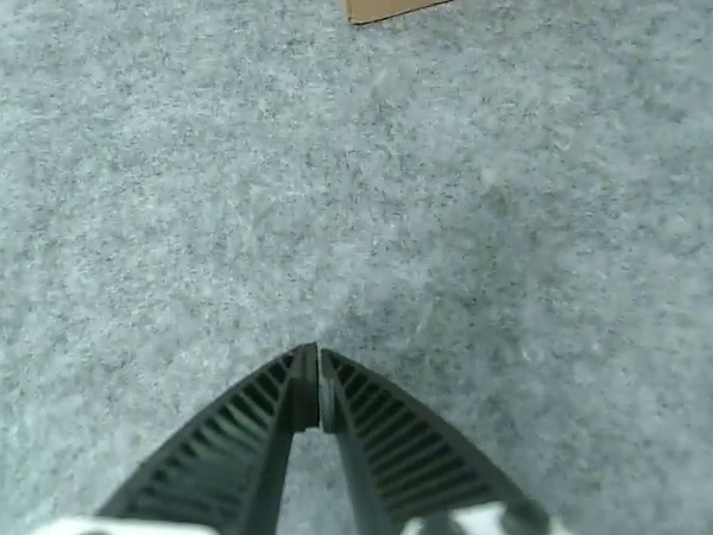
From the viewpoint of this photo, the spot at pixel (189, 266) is 187mm away.
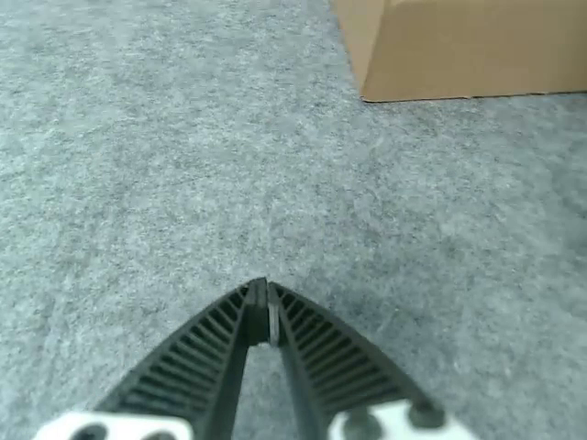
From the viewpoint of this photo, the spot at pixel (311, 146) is 231mm away.
